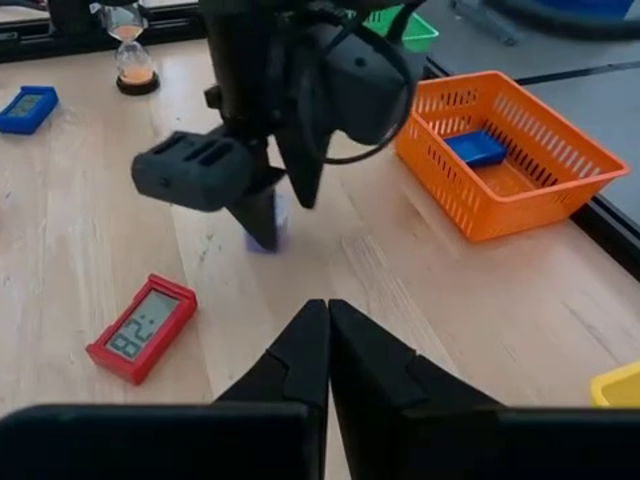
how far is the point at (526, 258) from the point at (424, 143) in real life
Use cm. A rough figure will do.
Somewhere around 11 centimeters.
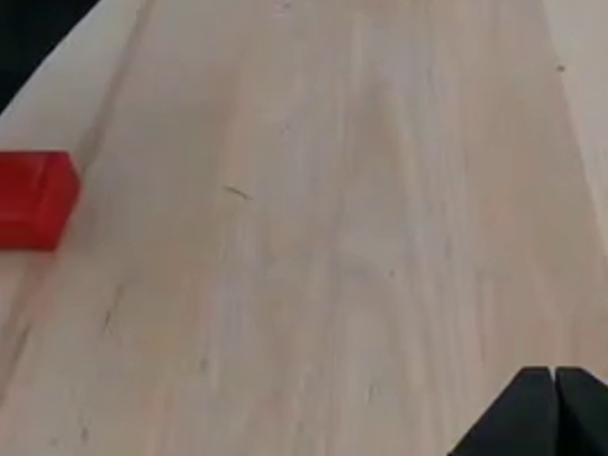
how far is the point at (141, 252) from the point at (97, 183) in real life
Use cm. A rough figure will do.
Somewhere around 4 centimeters.
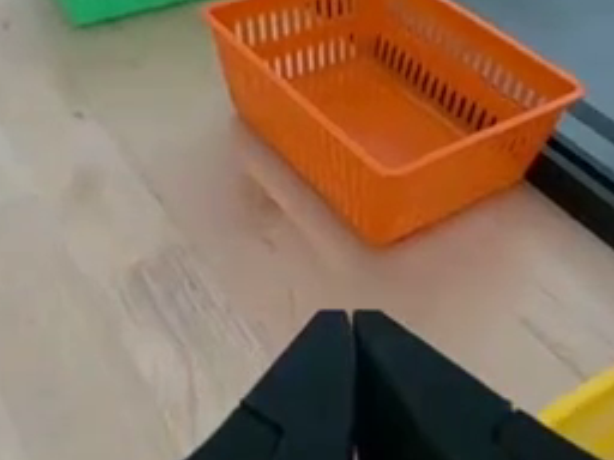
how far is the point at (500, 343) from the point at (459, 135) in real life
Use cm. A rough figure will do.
Somewhere around 13 centimeters.
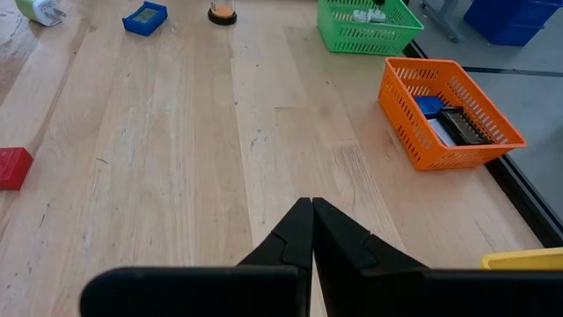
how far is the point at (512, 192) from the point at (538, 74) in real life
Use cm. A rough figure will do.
Somewhere around 290 centimeters.
